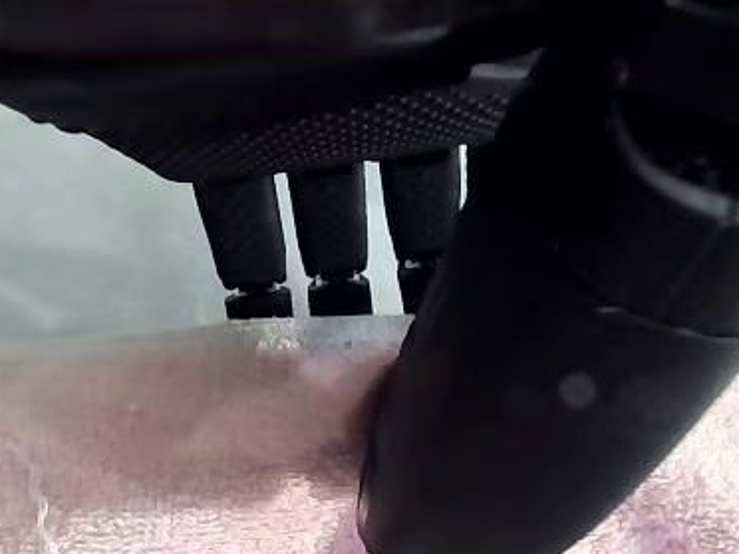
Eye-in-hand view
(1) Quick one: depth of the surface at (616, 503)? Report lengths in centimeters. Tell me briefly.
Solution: About 6.5 cm.
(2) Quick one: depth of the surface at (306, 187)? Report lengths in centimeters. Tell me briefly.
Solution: About 11.2 cm.
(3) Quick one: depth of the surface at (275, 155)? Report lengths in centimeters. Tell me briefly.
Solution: About 8.3 cm.
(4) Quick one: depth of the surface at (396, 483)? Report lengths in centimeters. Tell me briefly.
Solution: About 7.5 cm.
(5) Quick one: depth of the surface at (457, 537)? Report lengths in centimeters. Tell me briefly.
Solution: About 7.3 cm.
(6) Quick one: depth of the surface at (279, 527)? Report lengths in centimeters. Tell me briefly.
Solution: About 10.1 cm.
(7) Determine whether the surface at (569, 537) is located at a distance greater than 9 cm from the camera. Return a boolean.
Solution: False
